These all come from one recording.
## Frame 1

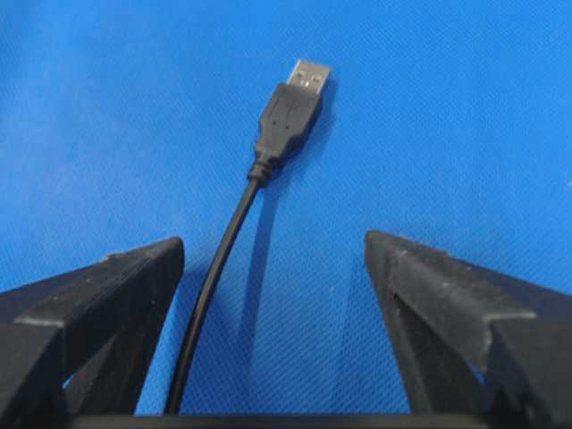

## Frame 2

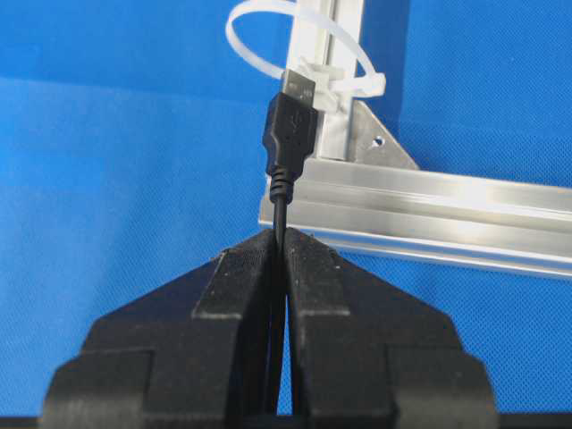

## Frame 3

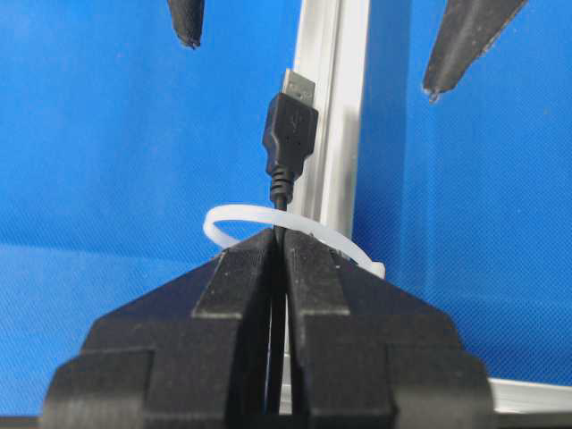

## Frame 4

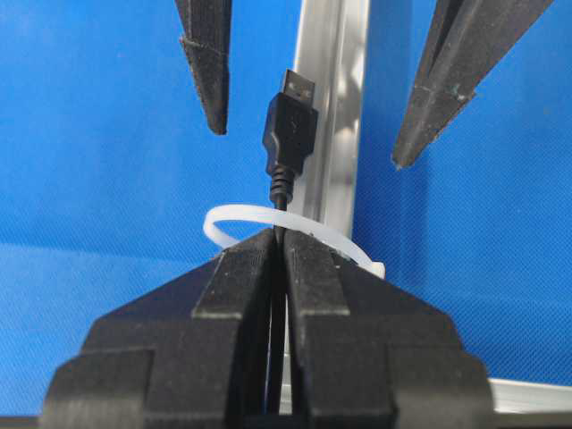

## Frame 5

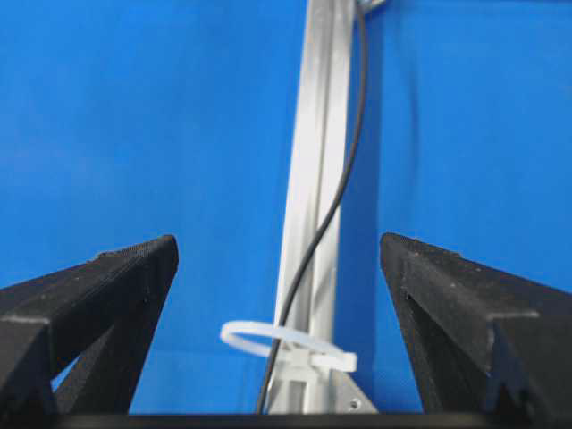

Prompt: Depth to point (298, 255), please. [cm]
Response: 31.1 centimeters

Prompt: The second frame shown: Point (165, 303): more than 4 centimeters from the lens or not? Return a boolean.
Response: true

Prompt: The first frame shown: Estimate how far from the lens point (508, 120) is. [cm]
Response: 18.0 centimeters

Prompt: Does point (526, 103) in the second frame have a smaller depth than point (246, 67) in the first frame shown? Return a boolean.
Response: false

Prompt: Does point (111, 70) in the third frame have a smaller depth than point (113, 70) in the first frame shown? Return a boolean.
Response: false

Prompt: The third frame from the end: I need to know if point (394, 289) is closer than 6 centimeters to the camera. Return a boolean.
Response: false

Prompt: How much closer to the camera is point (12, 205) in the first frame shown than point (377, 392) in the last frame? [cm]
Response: 11.7 centimeters

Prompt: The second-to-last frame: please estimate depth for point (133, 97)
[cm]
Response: 27.0 centimeters

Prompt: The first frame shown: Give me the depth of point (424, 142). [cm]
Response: 17.9 centimeters

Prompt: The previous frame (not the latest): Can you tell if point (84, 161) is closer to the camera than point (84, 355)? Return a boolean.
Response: false

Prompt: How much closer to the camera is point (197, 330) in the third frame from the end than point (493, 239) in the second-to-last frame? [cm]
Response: 15.7 centimeters

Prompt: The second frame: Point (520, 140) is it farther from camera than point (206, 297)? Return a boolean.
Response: true

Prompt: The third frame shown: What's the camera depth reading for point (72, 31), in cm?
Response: 28.2 centimeters

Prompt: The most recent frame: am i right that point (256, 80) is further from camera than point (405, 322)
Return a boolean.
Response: true

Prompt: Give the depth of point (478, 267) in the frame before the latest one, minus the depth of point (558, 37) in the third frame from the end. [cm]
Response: -3.7 centimeters

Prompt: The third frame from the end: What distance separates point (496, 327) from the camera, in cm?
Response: 23.3 centimeters

